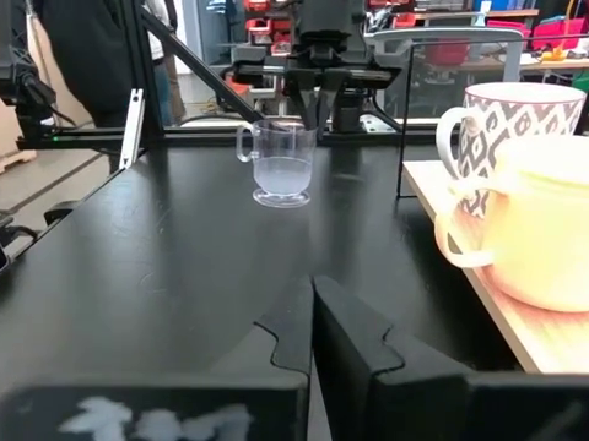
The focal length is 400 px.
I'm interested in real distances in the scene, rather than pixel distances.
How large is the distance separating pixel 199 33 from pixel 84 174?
221.3 centimetres

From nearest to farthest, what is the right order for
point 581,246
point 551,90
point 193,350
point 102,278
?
point 581,246
point 193,350
point 551,90
point 102,278

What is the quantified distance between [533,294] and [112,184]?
0.538 metres

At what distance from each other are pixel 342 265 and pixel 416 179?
0.439ft

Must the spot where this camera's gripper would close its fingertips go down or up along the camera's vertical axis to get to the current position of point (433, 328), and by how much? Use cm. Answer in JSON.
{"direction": "down", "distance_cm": 6.5}

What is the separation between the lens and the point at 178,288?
35.7 centimetres

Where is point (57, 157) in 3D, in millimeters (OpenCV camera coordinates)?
(-2190, -583, 3517)

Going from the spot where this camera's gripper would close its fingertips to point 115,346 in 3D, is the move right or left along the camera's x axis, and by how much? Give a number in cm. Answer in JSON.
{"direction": "left", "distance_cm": 14.1}

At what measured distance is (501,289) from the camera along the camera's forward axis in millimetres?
265

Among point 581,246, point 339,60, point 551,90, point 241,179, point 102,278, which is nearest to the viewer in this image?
point 581,246

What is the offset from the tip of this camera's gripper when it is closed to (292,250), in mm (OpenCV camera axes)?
(-6, 12, 305)

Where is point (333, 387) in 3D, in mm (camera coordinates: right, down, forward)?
(8, 34, 81)

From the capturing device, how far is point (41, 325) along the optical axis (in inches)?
12.20

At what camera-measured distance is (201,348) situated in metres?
0.294

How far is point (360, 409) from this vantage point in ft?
0.213

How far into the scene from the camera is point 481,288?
11.05 inches

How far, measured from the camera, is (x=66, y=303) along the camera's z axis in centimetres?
33.5

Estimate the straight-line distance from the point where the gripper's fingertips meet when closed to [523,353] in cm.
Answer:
18.1

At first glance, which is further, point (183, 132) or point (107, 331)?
point (183, 132)

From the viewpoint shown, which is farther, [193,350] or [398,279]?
[398,279]

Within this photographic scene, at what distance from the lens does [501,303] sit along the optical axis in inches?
10.25

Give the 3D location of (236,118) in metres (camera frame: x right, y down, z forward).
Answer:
(-0.122, -0.212, 0.820)

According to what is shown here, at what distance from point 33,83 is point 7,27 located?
96 millimetres

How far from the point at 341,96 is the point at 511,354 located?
19.87 inches

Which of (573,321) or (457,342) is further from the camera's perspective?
(457,342)

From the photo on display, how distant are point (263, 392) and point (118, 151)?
816 millimetres

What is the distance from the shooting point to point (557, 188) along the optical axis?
0.218 m
